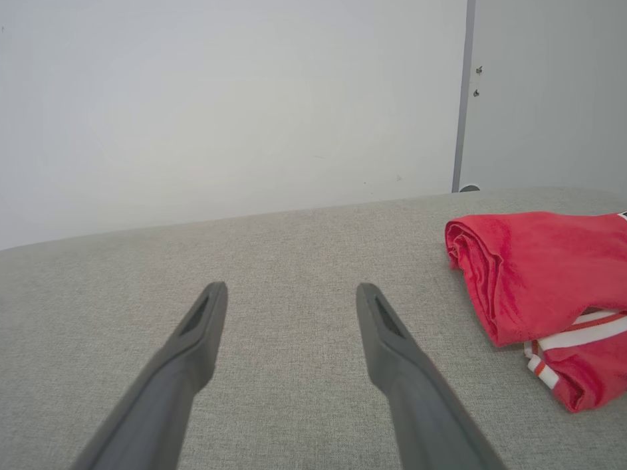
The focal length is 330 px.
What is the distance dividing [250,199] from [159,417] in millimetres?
647

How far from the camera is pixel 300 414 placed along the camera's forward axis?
0.708ft

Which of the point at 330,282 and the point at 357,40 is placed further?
the point at 357,40

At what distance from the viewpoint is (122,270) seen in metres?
0.384

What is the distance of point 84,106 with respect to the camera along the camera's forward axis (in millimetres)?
584

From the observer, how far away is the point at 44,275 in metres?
0.410

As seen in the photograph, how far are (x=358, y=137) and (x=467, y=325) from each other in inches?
17.33

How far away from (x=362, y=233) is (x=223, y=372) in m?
0.212

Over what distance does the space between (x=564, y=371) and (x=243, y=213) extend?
603 mm

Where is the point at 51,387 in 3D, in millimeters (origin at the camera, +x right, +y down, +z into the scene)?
(-218, 128, 253)

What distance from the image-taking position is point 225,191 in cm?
68.5

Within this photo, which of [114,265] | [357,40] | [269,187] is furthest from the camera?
[269,187]

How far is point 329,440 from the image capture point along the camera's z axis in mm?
202

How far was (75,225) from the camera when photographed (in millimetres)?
721

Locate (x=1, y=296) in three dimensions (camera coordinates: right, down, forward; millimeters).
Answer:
(-404, 80, 387)

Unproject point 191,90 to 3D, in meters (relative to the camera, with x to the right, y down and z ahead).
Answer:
(-0.220, -0.261, 0.577)

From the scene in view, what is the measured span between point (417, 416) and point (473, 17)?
63.0cm

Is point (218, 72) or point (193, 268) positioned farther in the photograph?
point (218, 72)

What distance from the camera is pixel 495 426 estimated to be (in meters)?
0.198

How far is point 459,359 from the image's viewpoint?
0.774 feet

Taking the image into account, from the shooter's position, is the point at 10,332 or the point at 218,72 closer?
the point at 10,332

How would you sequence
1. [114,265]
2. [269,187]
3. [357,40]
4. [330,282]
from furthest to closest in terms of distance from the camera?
[269,187]
[357,40]
[114,265]
[330,282]

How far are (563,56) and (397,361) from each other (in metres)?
0.706
